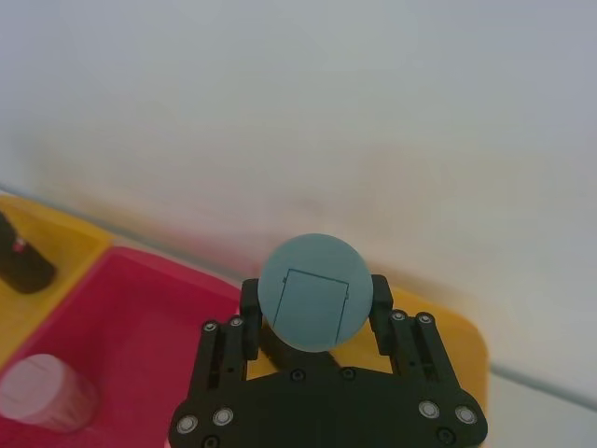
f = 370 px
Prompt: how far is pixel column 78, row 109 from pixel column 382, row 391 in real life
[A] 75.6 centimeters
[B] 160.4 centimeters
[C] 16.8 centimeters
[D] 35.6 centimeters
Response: [D] 35.6 centimeters

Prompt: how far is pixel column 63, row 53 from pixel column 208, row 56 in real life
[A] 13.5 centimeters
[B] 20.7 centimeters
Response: [A] 13.5 centimeters

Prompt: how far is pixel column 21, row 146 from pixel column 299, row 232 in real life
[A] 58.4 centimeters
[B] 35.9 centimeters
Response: [B] 35.9 centimeters

